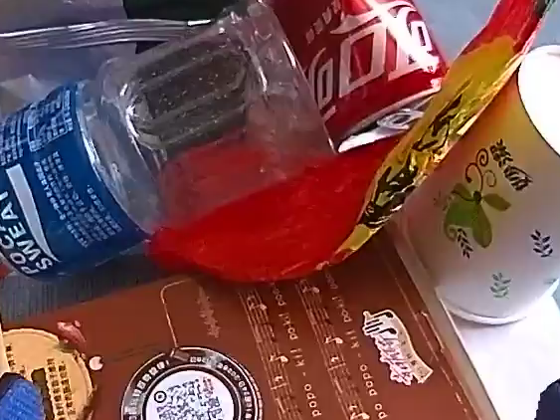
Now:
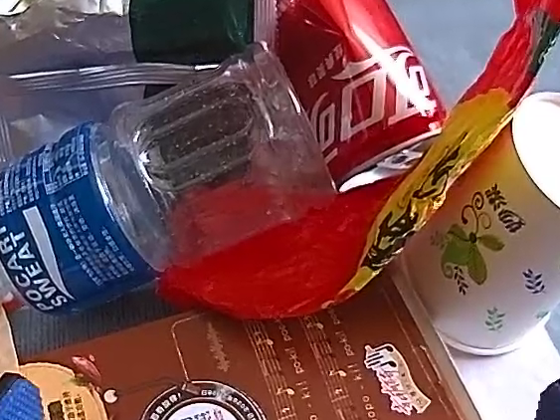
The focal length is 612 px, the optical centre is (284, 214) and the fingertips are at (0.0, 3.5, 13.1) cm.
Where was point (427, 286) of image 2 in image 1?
[429, 250]
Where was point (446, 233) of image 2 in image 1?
[449, 193]
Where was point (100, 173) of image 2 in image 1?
[87, 130]
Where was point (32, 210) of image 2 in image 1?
[15, 168]
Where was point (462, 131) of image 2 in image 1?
[464, 81]
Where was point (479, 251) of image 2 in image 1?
[484, 211]
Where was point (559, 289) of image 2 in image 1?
out of view
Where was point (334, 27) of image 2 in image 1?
out of view
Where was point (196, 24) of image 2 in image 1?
out of view
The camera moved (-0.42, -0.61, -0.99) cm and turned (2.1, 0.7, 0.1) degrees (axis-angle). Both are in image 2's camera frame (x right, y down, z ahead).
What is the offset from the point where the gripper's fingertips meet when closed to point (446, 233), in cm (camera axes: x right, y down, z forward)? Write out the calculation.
Same point in image 1: (449, 193)
Lens distortion: small
Corrected for the turn = (449, 193) rotated by (-2.1, -0.7, -0.1) degrees = (441, 215)
Disparity in y = 215 - 233 = -18 px
Pixels from centre = 215 - 214 = 1 px
Depth = (focal length * move down - pixels from centre * move ahead) / disparity = (612 * (-0.61) - 1 * (-0.99)) / (-18) = (-373.32 - (-0.99)) / (-18) = -372.33 / (-18) = 20.7 cm
Right of the camera = (x - centre x) * depth / focal length = (446 - 284) * 20.7 / 612 = 5.5 cm
Down from the camera = (y - centre y) * depth / focal length = (233 - 214) * 20.7 / 612 = 0.6 cm
From the fingertips = (right, down, depth) - fingertips = (5.5, 0.6, 20.7) - (0.0, 3.5, 13.1) = (5.5, -2.9, 7.6) cm
If I closed now, would that point be between the fingertips? no
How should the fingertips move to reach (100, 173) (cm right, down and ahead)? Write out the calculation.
Same point in image 1: (87, 130)
Lens distortion: too large to triangulate
Depth ~ 19.1 cm
Right of the camera ~ -5.9 cm
Down from the camera ~ -1.3 cm
From the fingertips = (right, down, depth) - fingertips = (-5.9, -1.3, 19.1) - (0.0, 3.5, 13.1) = (-5.9, -4.8, 6.0) cm
If I closed now, would that point be between the fingertips? no
